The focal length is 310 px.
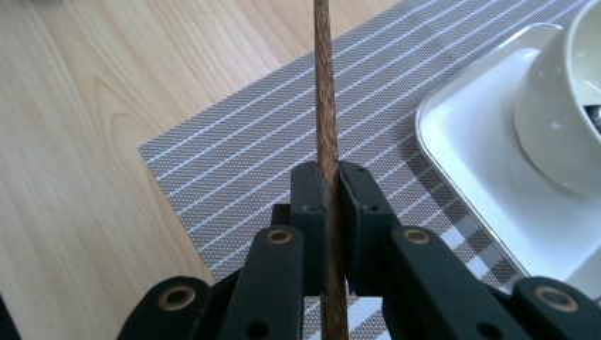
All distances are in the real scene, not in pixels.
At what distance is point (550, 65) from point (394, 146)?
9.1 cm

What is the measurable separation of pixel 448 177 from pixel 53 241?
0.771ft

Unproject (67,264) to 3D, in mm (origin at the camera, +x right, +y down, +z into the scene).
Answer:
(-132, 54, 174)

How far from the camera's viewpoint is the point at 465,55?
22.9cm

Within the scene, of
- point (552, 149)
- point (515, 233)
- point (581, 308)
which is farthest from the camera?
point (515, 233)

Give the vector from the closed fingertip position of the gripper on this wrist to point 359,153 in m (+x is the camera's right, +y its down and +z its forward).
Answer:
(0.030, -0.017, 0.091)

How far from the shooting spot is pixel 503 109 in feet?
0.710

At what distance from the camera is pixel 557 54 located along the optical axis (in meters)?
0.159

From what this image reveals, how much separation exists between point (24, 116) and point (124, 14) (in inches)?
3.70

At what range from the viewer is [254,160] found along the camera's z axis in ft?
0.645

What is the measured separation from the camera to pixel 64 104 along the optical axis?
19.7 cm

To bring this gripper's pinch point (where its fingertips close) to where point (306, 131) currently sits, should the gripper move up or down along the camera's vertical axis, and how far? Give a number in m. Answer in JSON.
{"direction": "up", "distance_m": 0.032}

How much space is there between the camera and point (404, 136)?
209 millimetres

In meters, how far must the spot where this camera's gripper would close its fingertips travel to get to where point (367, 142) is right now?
0.103

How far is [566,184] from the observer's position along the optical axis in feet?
0.598

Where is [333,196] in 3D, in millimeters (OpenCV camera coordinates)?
(10, 8, 94)

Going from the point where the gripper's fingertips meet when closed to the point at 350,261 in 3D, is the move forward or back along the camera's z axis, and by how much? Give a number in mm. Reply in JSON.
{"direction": "back", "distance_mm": 33}

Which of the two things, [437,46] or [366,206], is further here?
[437,46]

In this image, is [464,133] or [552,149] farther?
[464,133]

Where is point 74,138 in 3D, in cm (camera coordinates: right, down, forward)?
(-14.2, -2.0, 19.2)

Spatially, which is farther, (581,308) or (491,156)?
(491,156)

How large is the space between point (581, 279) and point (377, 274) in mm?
192

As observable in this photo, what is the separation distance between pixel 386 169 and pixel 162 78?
6.35 inches

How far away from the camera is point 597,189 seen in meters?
0.166

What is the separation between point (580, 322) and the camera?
49 mm

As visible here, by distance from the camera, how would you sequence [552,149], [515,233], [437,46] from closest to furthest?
[552,149] < [515,233] < [437,46]

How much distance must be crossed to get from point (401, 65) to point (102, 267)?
9.16 inches
